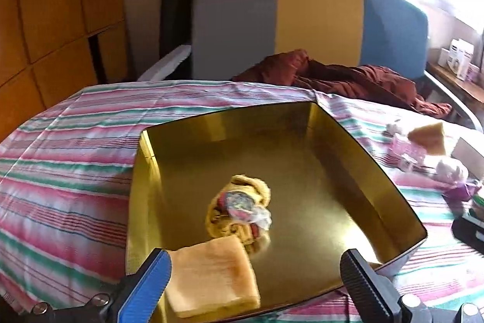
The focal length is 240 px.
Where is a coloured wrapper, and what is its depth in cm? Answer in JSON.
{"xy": [239, 211], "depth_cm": 21.2}
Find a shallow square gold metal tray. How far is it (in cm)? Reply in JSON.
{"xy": [373, 199], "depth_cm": 27.7}
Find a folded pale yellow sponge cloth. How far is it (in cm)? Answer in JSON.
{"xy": [214, 277], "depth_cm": 17.4}
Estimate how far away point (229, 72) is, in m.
1.00
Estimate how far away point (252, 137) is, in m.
0.39
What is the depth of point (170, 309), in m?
0.20
